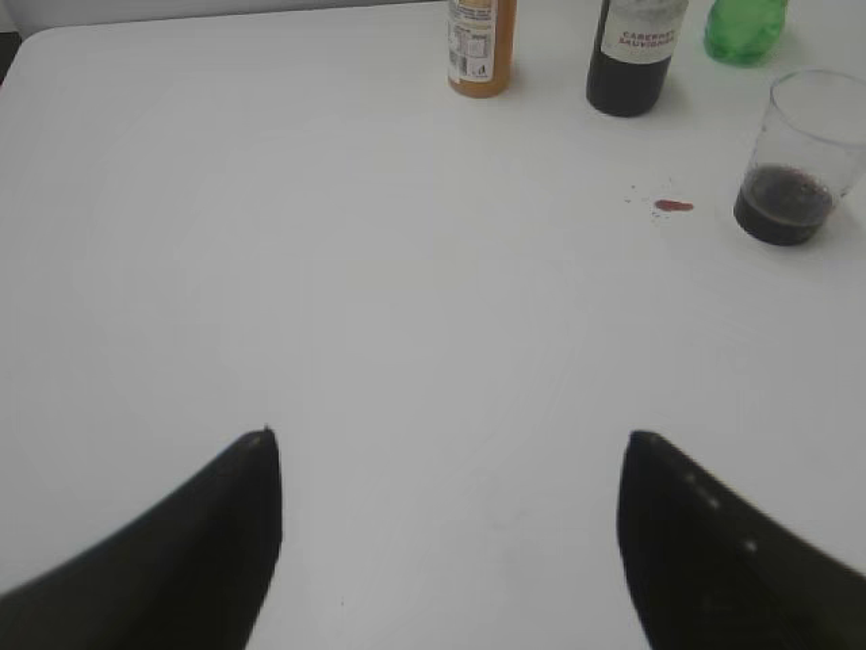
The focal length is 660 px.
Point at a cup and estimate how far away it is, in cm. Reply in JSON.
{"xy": [807, 163], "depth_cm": 37.6}
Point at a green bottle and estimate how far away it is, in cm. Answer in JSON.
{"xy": [744, 27], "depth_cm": 53.6}
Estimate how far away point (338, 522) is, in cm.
30.8
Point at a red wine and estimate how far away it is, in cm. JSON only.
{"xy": [782, 206], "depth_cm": 40.3}
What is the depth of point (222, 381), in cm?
35.3
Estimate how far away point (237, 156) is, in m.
0.468
